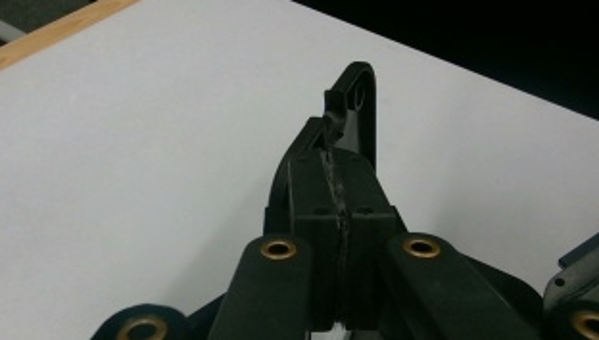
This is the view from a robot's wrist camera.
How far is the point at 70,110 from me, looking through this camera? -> 0.329 metres
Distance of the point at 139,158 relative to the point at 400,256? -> 0.269 metres
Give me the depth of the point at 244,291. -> 0.065 metres
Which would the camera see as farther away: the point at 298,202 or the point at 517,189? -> the point at 517,189
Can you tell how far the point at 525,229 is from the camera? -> 0.309 metres
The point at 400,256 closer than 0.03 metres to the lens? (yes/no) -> no
